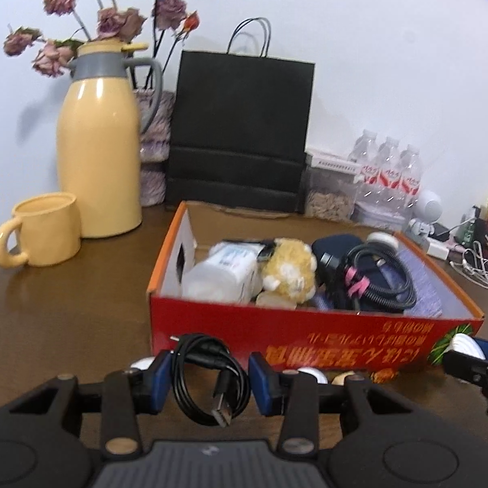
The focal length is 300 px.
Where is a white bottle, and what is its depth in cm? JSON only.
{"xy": [227, 274], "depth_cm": 24.8}
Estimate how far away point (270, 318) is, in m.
0.205
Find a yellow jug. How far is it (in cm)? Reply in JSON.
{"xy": [99, 157], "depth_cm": 38.3}
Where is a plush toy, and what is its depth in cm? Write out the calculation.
Location: (289, 270)
Endpoints: (261, 270), (315, 272)
Span in the image = sqrt((315 - 261)^2 + (272 - 270)^2) = 54 px
True span ≈ 5.4 cm
Distance = focal length * true span / span in the image = 300 * 5.4 / 54 = 30.0 cm
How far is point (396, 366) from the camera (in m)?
0.239
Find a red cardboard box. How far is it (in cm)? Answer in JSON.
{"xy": [311, 333], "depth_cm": 21.4}
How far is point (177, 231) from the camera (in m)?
0.312
